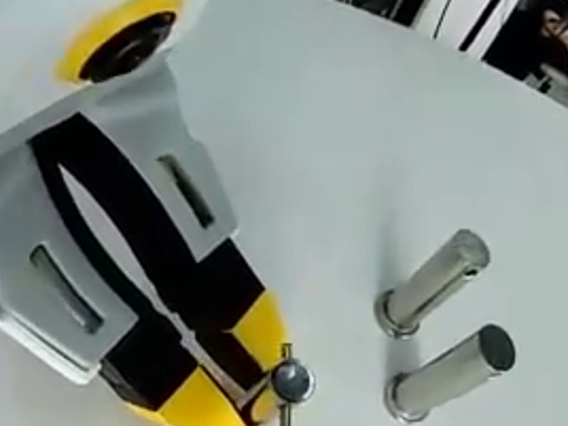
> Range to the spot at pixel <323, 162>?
approx. 27.8 cm
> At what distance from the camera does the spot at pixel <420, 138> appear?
approx. 33.6 cm
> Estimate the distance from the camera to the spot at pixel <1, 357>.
approx. 14.6 cm
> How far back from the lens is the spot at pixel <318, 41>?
approx. 38.4 cm
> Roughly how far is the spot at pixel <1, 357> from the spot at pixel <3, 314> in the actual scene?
approx. 7.4 cm
